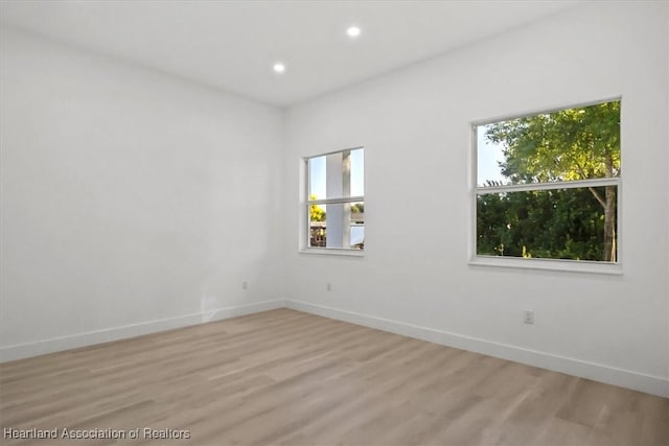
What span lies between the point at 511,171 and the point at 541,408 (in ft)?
6.61

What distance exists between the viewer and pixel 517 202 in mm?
3545

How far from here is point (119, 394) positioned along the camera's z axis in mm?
2689

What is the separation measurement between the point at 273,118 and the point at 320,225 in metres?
1.70

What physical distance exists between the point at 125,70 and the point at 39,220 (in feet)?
5.83

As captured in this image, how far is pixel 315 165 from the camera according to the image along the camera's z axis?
552 centimetres

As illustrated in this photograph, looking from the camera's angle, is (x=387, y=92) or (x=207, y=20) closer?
(x=207, y=20)

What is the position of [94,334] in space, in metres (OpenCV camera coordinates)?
(-2.39, 1.11, 3.86)

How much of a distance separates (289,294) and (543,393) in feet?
11.8

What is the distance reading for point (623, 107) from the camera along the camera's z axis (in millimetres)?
2906

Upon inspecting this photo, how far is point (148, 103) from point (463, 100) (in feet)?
11.1

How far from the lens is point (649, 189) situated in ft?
9.12

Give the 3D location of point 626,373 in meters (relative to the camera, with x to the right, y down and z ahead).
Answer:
(2.15, 1.11, 2.85)

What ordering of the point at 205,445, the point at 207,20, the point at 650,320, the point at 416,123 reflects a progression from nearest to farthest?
the point at 205,445 → the point at 650,320 → the point at 207,20 → the point at 416,123

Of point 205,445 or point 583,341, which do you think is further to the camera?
point 583,341

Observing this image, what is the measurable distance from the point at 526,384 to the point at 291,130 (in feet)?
14.2

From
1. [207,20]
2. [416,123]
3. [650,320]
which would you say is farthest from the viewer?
[416,123]

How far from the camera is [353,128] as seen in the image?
481cm

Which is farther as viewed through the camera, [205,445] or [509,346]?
[509,346]

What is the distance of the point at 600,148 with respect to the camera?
310 cm

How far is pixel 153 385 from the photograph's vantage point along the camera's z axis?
2.84m

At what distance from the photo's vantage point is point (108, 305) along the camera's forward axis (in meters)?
3.98

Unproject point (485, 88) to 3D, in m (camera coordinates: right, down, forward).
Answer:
(1.43, -1.27, 3.66)
